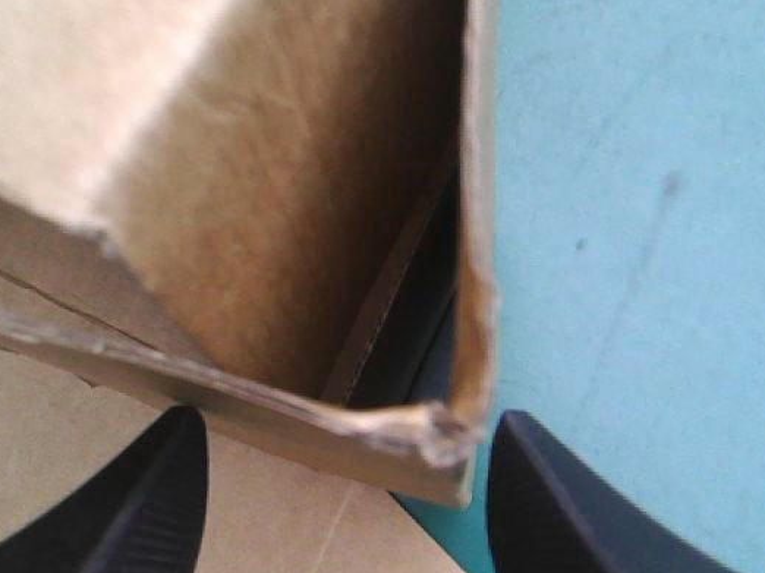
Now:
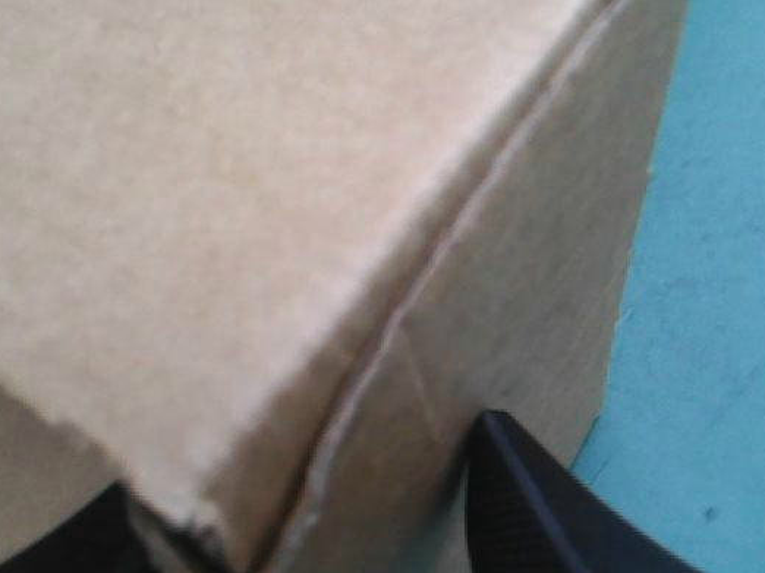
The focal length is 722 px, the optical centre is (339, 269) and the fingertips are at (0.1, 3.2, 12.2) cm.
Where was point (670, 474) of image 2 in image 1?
[545, 220]
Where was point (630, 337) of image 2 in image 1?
[501, 113]
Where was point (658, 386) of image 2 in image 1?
[529, 150]
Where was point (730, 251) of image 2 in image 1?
[577, 22]
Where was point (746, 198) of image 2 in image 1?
out of view
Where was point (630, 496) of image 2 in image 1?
[516, 244]
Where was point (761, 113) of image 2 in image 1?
out of view
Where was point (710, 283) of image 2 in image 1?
[562, 53]
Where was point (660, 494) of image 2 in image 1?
[539, 238]
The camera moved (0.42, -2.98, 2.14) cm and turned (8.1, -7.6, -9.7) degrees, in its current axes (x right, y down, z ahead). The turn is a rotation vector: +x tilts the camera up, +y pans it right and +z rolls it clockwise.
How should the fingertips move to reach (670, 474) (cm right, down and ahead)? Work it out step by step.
Match in image 1: (545, 220)
Lens distortion: small
Without the rotation = (545, 220) rotated by (-8.1, 7.6, 9.7) degrees = (651, 368)
Shift in y = 368 - 474 = -106 px
Pixels from centre = 368 - 269 = 99 px
Depth = (focal length * move down - pixels from centre * move ahead) / shift = (722 * (-2.98) - 99 * 2.14) / (-106) = (-2151.56 - 211.86) / (-106) = -2363.42 / (-106) = 22.3 cm
Right of the camera = (x - centre x) * depth / focal length = (670 - 339) * 22.3 / 722 = 10.2 cm
Down from the camera = (y - centre y) * depth / focal length = (474 - 269) * 22.3 / 722 = 6.3 cm
From the fingertips = (right, down, depth) - fingertips = (10.2, 6.3, 22.3) - (0.1, 3.2, 12.2) = (10.1, 3.1, 10.1) cm
If I closed now, would that point be between the fingertips? no
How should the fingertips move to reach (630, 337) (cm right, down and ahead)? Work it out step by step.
Match in image 1: (501, 113)
Lens distortion: small
Without the rotation = (501, 113) rotated by (-8.1, 7.6, 9.7) degrees = (617, 251)
Shift in y = 251 - 337 = -86 px
Pixels from centre = 251 - 269 = -18 px
Depth = (focal length * move down - pixels from centre * move ahead) / shift = (722 * (-2.98) - (-18) * 2.14) / (-86) = (-2151.56 - (-38.52)) / (-86) = -2113.04 / (-86) = 24.6 cm
Right of the camera = (x - centre x) * depth / focal length = (630 - 339) * 24.6 / 722 = 9.9 cm
Down from the camera = (y - centre y) * depth / focal length = (337 - 269) * 24.6 / 722 = 2.3 cm
From the fingertips = (right, down, depth) - fingertips = (9.9, 2.3, 24.6) - (0.1, 3.2, 12.2) = (9.8, -0.9, 12.4) cm
If I closed now, would that point be between the fingertips? no
